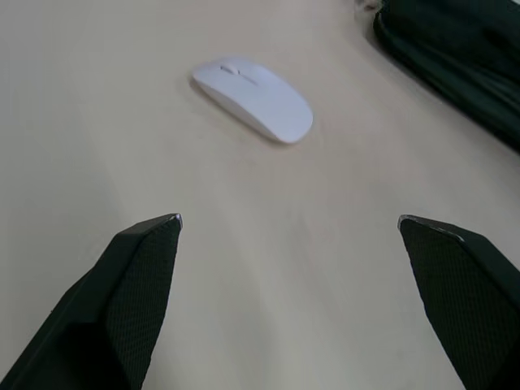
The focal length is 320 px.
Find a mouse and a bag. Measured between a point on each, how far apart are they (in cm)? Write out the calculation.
Mouse: at (242, 85), depth ≈ 28.6 cm
Bag: at (479, 81), depth ≈ 34.3 cm
Gap across the image ≈ 25.5 cm
Depth gap = 34.3 - 28.6 = 5.7 cm
Straight-line distance = √(gap across the image² + depth gap²) = √(25.5² + 5.7²) = 26.1 cm
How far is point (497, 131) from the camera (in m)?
0.345
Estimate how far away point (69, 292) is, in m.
0.062
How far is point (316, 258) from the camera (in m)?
0.207
